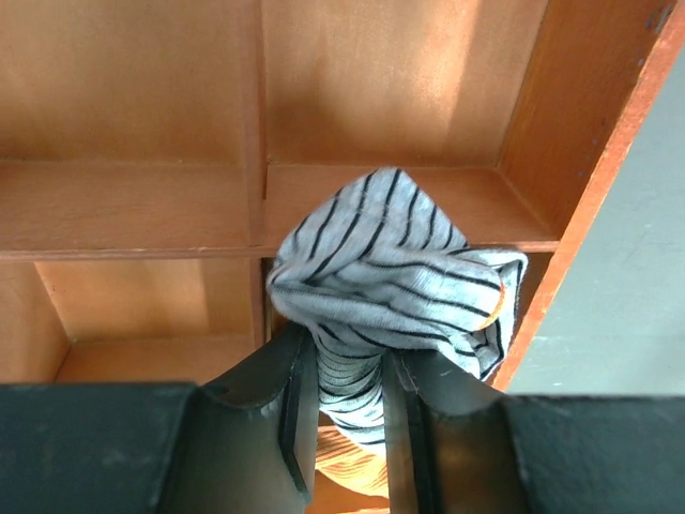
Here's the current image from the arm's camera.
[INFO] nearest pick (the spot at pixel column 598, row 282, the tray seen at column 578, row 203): the tray seen at column 578, row 203
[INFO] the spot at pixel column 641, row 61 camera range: 8.7cm
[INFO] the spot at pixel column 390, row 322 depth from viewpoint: 9.9cm
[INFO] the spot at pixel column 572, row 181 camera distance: 10.8cm
